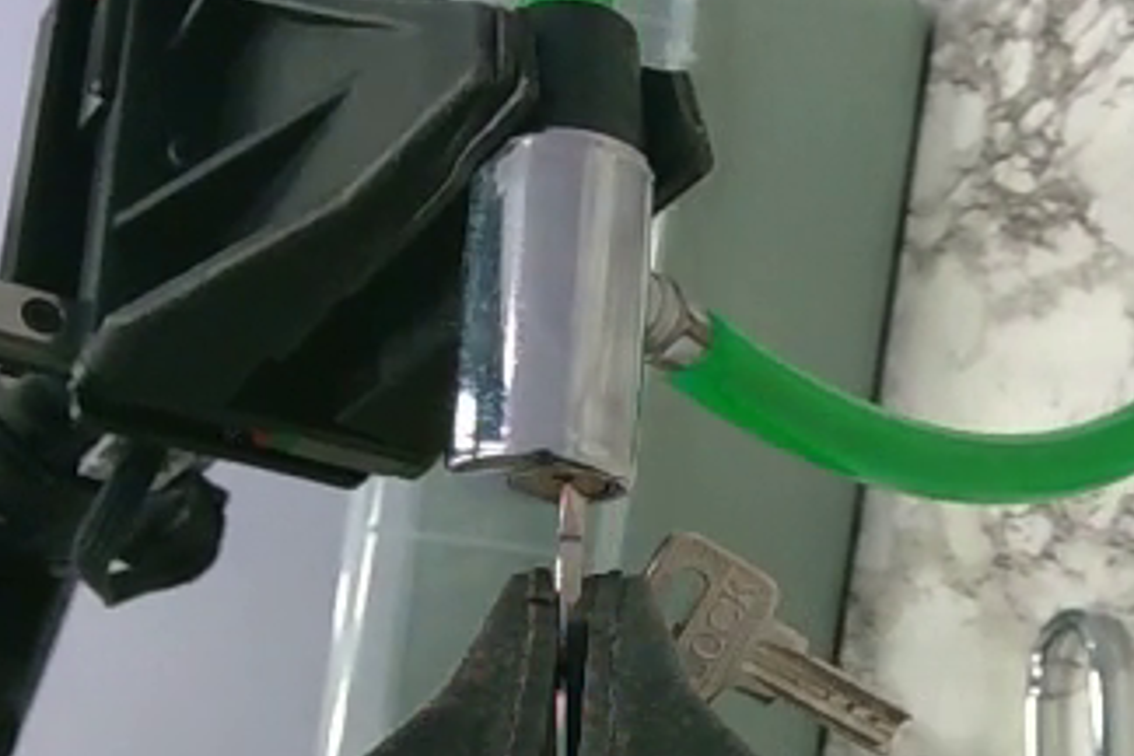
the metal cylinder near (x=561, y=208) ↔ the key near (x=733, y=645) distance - 2 inches
